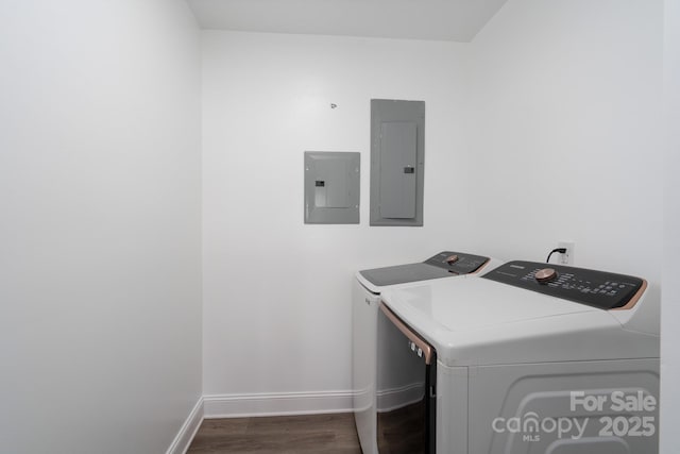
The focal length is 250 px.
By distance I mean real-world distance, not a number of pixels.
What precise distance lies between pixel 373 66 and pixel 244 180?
1180 mm

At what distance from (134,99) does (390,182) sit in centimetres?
143

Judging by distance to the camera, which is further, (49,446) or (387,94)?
(387,94)

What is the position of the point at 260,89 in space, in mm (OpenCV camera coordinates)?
(-528, -914, 1697)

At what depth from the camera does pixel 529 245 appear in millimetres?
1308

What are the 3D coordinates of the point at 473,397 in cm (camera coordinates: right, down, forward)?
(33, 41, 62)

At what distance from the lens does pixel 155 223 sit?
3.91 ft

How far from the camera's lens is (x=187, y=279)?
4.92 ft

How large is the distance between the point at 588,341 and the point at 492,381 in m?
0.28

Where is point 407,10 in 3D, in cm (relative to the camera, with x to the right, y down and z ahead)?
(40, -129, 151)

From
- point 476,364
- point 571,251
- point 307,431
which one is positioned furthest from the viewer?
point 307,431

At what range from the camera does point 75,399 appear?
2.56 feet

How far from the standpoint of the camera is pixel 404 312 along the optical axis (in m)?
0.83

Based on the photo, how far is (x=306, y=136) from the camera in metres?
1.73

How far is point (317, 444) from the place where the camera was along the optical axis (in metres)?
1.46

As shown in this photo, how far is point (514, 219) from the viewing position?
1.42 m

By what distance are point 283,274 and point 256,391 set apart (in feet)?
2.62

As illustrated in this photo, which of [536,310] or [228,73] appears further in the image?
[228,73]

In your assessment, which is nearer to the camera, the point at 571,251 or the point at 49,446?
the point at 49,446

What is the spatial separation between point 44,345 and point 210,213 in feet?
3.57

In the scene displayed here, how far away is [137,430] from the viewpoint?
105cm

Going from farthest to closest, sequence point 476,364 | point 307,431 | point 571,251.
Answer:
point 307,431 → point 571,251 → point 476,364

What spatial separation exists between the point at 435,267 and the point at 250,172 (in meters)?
1.33
